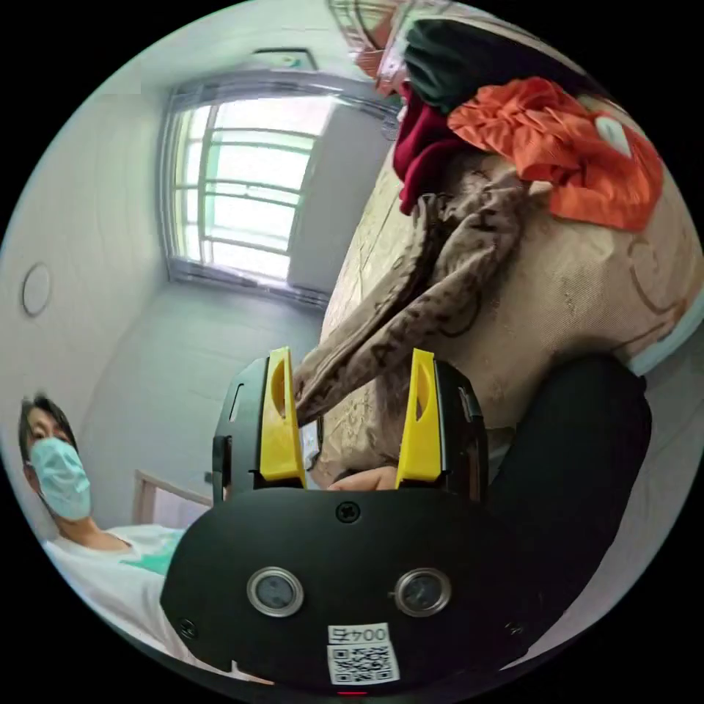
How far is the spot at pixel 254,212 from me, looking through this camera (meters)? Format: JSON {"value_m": 2.287}
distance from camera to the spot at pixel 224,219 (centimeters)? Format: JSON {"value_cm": 232.6}
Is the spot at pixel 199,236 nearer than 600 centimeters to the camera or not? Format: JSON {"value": true}
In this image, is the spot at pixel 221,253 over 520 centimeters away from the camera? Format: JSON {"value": false}
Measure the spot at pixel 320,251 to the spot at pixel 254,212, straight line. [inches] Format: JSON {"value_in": 46.3}
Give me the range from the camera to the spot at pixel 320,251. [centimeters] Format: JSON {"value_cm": 271.4}
